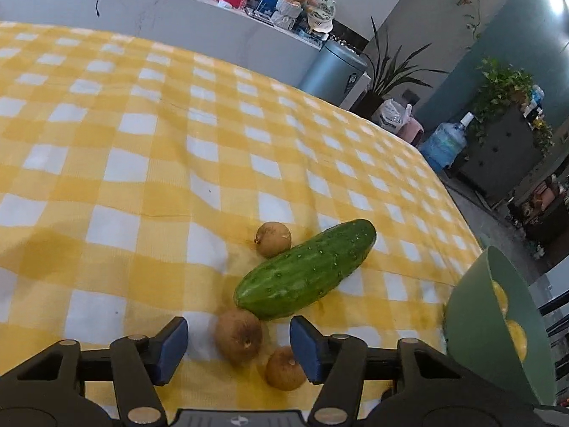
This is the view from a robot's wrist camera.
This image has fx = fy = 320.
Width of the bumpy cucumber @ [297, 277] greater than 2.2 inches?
No.

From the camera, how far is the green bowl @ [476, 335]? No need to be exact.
8 inches.

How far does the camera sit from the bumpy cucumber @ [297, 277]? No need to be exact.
7 inches.

